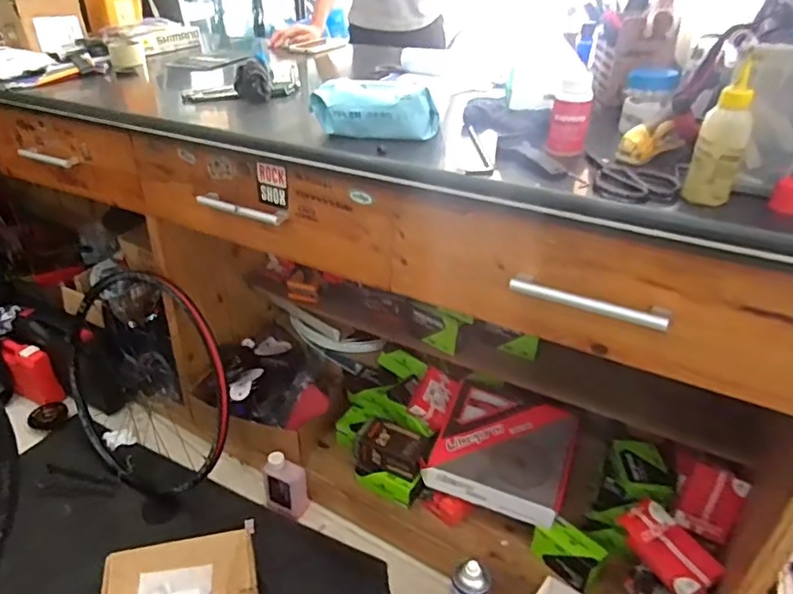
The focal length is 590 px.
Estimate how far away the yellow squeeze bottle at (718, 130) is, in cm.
60.3
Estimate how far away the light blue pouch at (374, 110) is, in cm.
85.0
